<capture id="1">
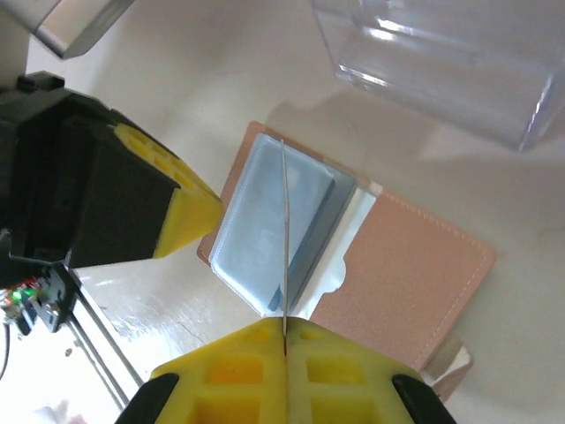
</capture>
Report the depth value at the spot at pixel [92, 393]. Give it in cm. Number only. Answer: 34.1
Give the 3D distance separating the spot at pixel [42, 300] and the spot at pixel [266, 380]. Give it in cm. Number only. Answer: 43.2
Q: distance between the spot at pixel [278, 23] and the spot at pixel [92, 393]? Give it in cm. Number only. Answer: 37.3
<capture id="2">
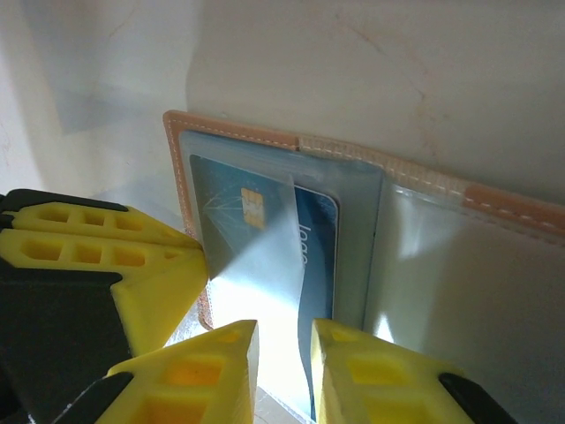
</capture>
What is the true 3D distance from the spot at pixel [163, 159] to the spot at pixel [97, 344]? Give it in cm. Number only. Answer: 7.4
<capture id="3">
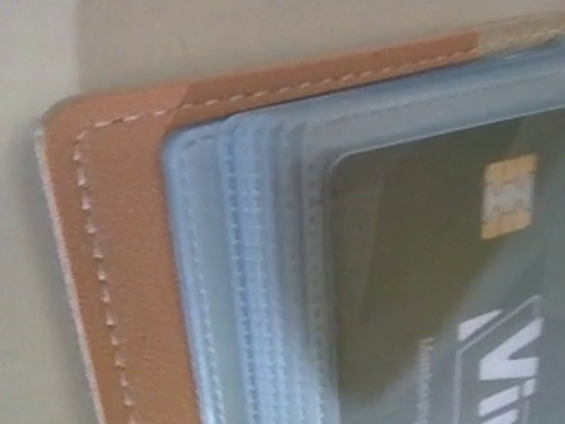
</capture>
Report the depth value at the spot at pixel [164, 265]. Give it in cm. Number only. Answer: 8.5
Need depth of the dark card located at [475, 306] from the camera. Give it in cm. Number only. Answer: 9.9
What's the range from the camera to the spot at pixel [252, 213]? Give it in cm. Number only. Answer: 8.2
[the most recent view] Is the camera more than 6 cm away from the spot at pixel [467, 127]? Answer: yes
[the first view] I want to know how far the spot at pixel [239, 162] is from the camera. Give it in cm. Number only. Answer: 23.1
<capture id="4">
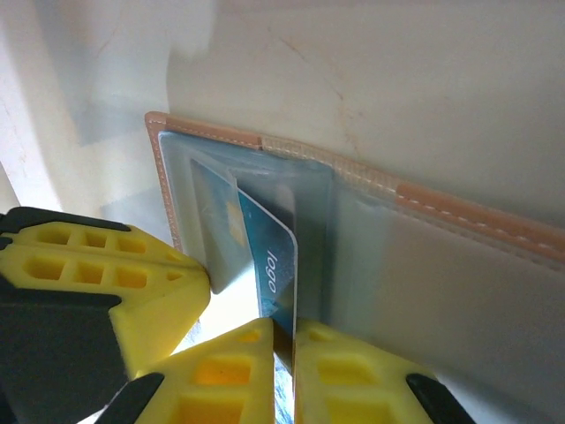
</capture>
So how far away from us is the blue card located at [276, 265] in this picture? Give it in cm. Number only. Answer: 9.1
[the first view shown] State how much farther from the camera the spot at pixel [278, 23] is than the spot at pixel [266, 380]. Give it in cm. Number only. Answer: 16.0
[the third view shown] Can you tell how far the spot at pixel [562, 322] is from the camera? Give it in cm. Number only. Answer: 10.9
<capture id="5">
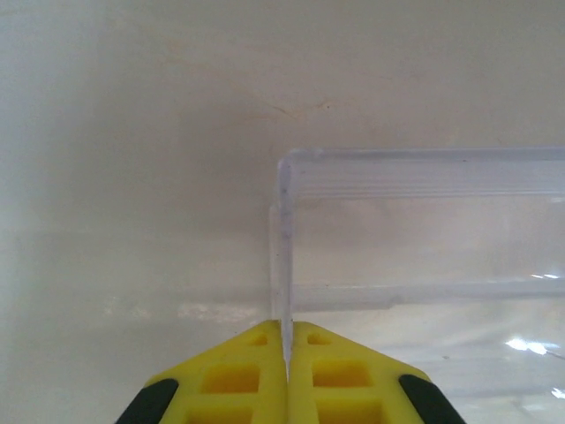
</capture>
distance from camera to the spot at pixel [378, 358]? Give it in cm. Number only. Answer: 7.0
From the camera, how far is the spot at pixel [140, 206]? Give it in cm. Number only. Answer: 12.1
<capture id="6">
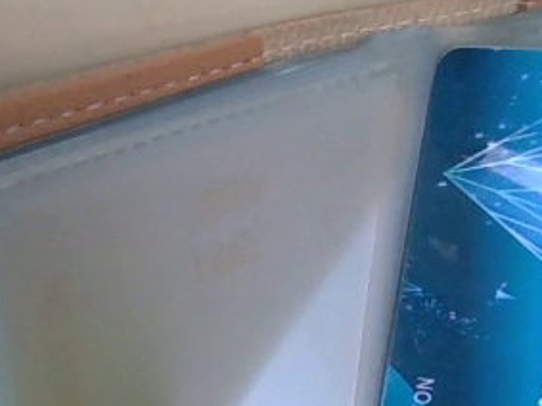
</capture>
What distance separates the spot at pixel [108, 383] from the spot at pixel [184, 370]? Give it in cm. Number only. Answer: 1.1
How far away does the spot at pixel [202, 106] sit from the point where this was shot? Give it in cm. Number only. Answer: 7.9
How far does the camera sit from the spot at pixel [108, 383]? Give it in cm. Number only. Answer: 8.1
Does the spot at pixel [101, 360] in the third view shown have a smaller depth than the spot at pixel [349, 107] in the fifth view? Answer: yes
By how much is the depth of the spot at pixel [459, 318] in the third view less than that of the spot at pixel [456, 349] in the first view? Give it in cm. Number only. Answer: 6.0
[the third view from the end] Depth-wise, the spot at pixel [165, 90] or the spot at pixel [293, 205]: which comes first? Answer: spot at pixel [293, 205]
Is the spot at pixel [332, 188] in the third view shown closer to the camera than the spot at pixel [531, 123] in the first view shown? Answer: yes
